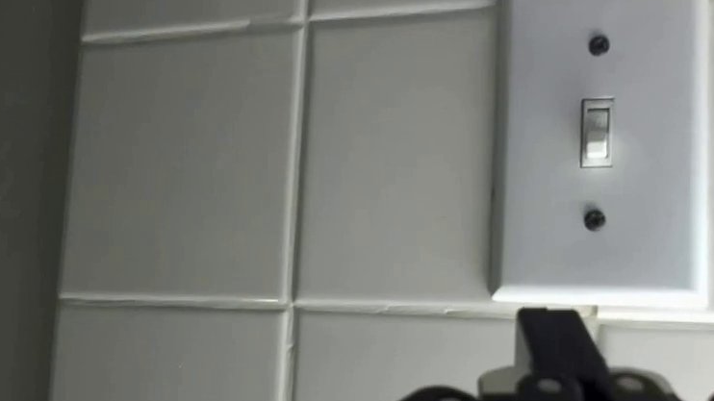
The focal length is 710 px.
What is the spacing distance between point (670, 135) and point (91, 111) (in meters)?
0.23

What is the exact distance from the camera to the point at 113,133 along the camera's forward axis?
308 millimetres

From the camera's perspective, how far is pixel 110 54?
31.5cm

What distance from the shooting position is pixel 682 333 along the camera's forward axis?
0.21 metres

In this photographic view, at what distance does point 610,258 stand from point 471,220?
0.164 feet

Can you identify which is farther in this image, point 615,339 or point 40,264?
point 40,264

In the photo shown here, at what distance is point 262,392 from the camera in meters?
0.26

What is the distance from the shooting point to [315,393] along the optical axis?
0.26 m

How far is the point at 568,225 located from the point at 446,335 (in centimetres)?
5.6

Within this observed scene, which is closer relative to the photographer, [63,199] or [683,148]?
[683,148]

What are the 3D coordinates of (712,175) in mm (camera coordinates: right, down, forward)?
(115, -8, 221)

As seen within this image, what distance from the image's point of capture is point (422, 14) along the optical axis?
0.27 meters

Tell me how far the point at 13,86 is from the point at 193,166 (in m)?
0.10

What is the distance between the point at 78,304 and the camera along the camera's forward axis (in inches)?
11.76

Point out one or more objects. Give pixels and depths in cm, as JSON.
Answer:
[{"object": "small toggle", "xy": [598, 133], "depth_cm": 23.0}, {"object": "white switch plate", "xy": [601, 264], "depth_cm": 22.2}]

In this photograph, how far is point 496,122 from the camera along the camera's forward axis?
0.25 m

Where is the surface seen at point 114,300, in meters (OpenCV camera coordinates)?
(-0.097, 0.041, 0.293)

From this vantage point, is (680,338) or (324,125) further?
(324,125)
